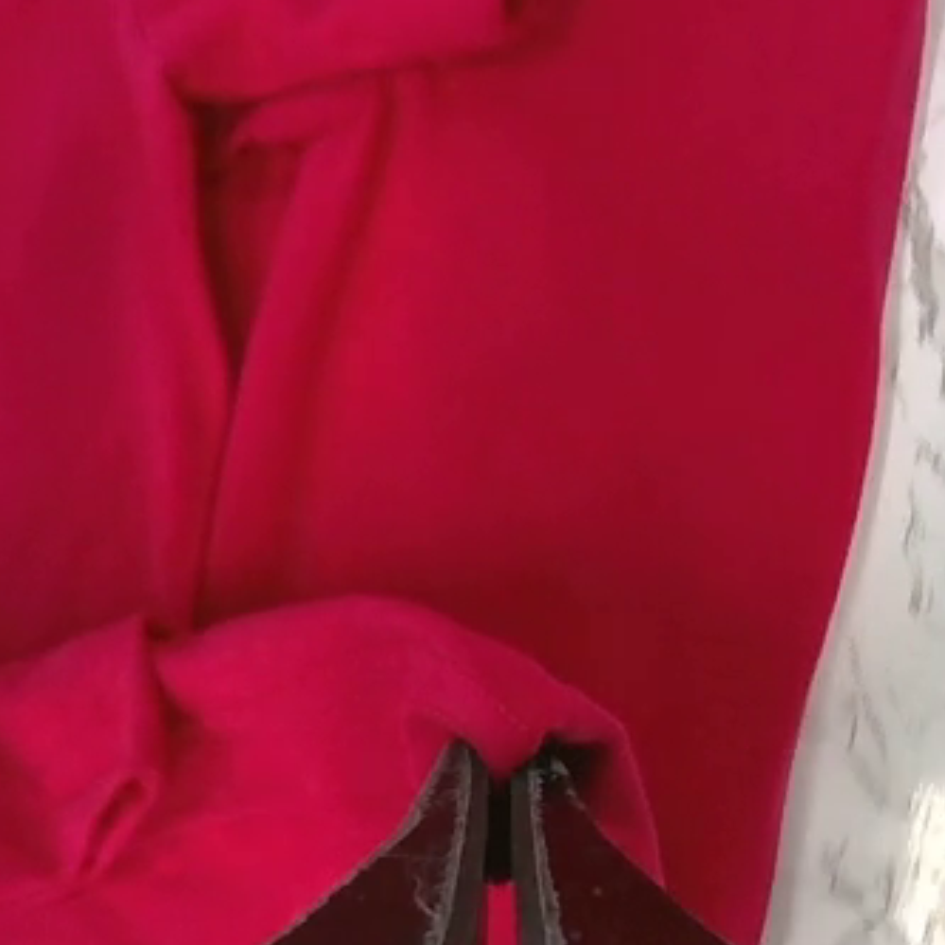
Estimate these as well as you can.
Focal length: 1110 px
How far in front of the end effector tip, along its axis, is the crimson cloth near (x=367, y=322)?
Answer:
Around 0.098 m to go.
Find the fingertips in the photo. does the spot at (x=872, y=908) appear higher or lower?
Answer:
In the photo, the spot at (x=872, y=908) appears lower than the fingertips.
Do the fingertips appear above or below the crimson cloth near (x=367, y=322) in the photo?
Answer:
In the photo, the fingertips are below the crimson cloth near (x=367, y=322).
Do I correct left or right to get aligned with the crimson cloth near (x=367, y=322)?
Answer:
That's left.
